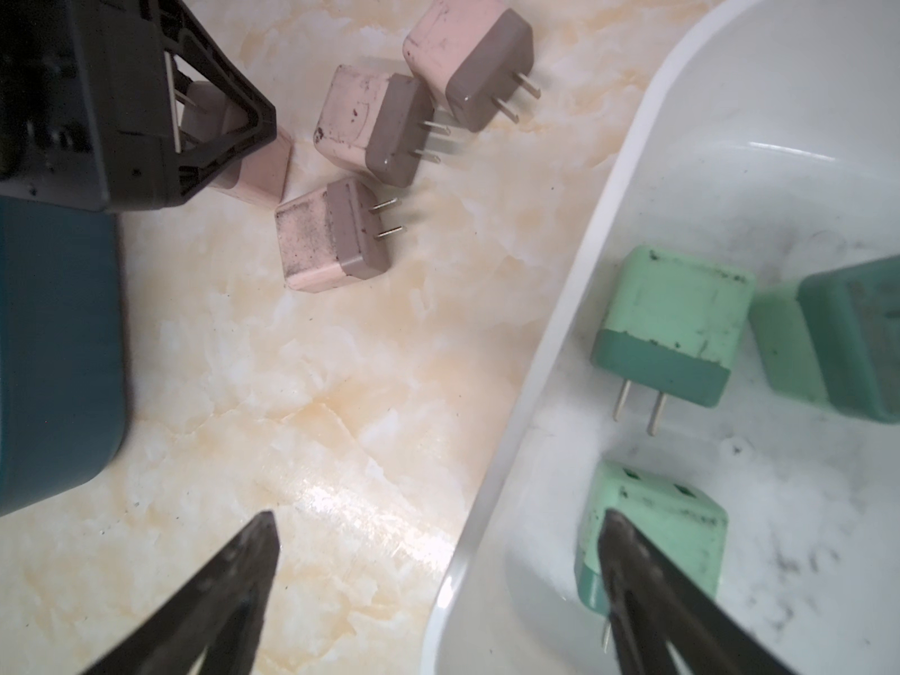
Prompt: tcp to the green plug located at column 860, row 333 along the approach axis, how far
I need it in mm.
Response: Looks like 32 millimetres.

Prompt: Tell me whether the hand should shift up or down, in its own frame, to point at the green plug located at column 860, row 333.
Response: Go up.

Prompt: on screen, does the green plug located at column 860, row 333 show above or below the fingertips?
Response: In the picture, the green plug located at column 860, row 333 is above the fingertips.

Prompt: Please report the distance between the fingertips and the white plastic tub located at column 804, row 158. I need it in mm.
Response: Around 191 millimetres, I'd say.

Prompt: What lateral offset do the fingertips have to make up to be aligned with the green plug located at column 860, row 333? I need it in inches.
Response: 4.5 inches right.

